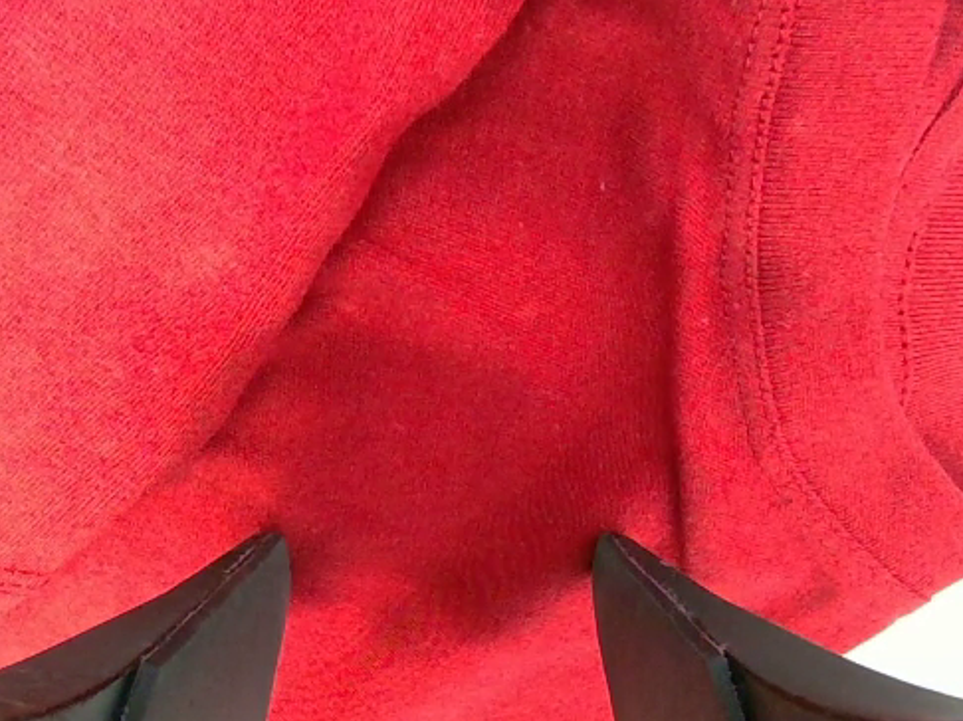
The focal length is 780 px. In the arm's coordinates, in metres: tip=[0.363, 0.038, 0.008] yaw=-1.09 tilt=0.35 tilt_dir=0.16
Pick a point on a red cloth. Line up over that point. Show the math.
Red cloth: at (440, 274)
Where the gripper would land: (436, 542)
Gap right in the image ≈ 0.002 m
Gap up in the image ≈ 0.053 m
Image right, in the arm's axes = (cos(yaw), sin(yaw)) = (cos(-1.09), sin(-1.09)) = (0.462, -0.887)
Image up, in the arm's axes = (-sin(yaw), cos(yaw)) = (0.887, 0.462)
Move = gap right × image right + gap up × image up = 0.002 × (0.462, -0.887) + 0.053 × (0.887, 0.462) = (0.048, 0.023) m
Target = tip + move = (0.363, 0.038) + (0.048, 0.023) = (0.411, 0.061) m
Length of the move = √(0.048² + 0.023²) = 0.053 m
Lined up before moving (within 0.02 m)? 0.053 ≥ 0.02, so no
